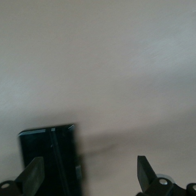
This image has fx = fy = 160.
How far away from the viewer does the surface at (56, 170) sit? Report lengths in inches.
It's 8 in away.
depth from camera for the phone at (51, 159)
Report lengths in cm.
20 cm from the camera.
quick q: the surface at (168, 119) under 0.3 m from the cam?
Yes
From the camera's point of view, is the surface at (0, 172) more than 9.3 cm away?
Yes
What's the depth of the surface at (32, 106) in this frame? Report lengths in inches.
The depth is 8 in.
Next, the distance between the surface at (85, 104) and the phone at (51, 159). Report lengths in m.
It comes to 0.08 m.
